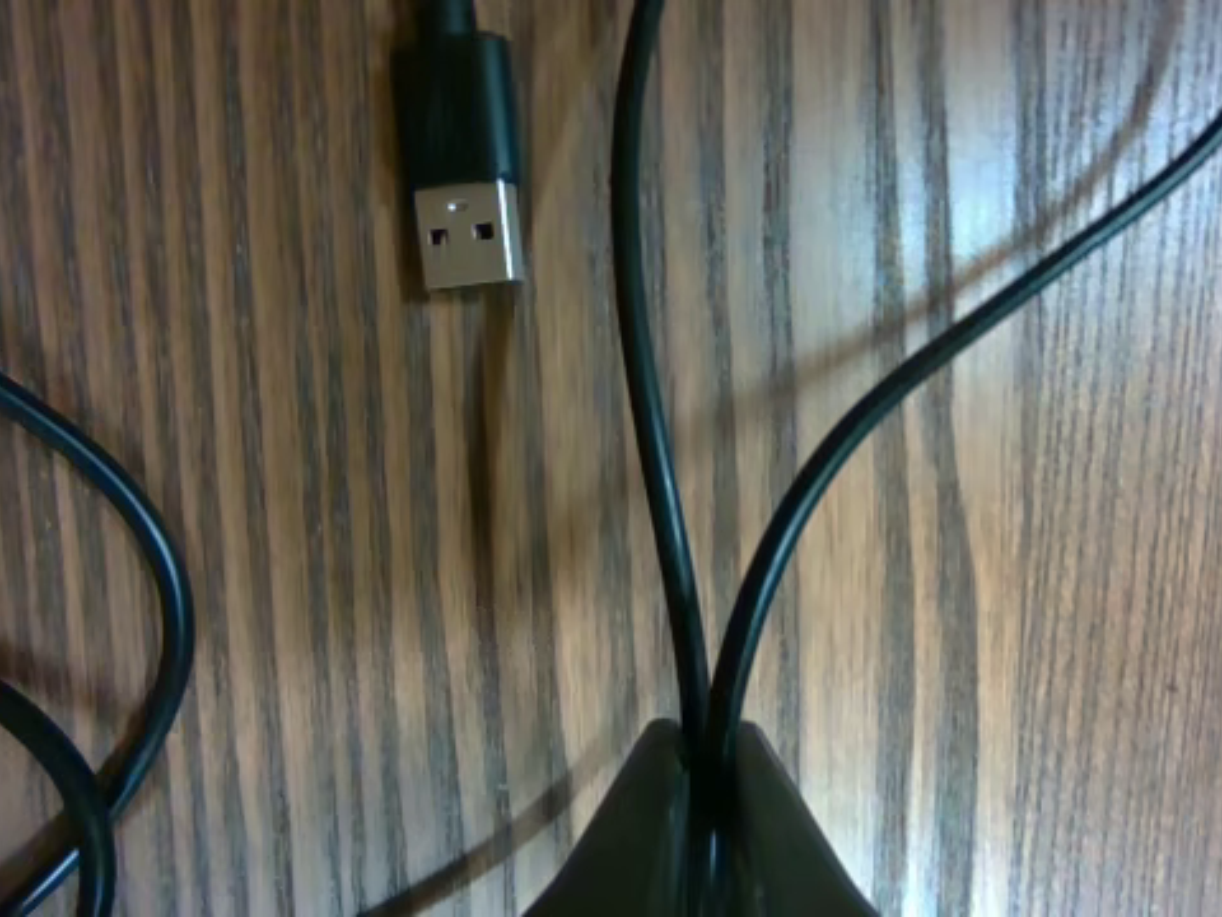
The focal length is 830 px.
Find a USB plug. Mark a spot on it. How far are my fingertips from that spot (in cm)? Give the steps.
Where the fingertips would meet: pixel (705, 760), depth ≈ 9.5 cm
USB plug: pixel (451, 67), depth ≈ 10.3 cm
Forward = object depth − fingertip depth = 10.3 − 9.5 = 0.8 cm
Right of the fingertips ≈ -3.2 cm
Down from the fingertips ≈ -8.4 cm
Distance = √(forward² + right² + down²) = √(0.8² + (-3.2)² + (-8.4)²) = 9.0 cm
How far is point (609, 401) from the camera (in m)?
0.117
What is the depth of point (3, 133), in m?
0.096
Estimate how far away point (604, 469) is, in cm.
11.8
